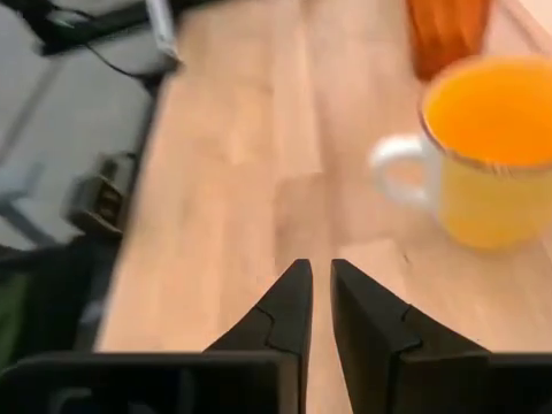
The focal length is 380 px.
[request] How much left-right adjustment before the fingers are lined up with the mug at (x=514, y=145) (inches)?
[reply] 4.7 inches right
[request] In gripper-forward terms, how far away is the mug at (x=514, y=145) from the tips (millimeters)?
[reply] roughly 121 millimeters
